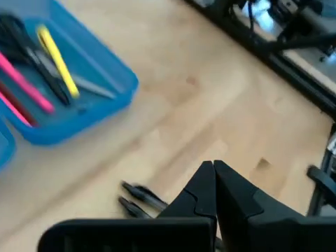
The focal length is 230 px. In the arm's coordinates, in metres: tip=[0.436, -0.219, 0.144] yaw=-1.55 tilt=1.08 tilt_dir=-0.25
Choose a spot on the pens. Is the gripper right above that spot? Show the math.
Pens: pixel (141, 198)
Going straight down, the gripper lands at: (131, 237)
Gap right in the picture ≈ 0.004 m
Gap up in the picture ≈ 0.039 m
Picture right, in the arm's axes = (cos(yaw), sin(yaw)) = (cos(-1.55), sin(-1.55)) = (0.021, -1.000)
Picture up, in the arm's axes = (-sin(yaw), cos(yaw)) = (1.000, 0.021)
Move = gap right * picture right + gap up * picture up = 0.004 * (0.021, -1.000) + 0.039 * (1.000, 0.021) = (0.039, -0.003) m
New position = tip + move = (0.436, -0.219) + (0.039, -0.003) = (0.475, -0.222) m
Distance to move = sqrt(0.039^2 + (-0.003)^2) = 0.039 m
Lined up (within 0.02 m)? 0.039 >= 0.02, so no
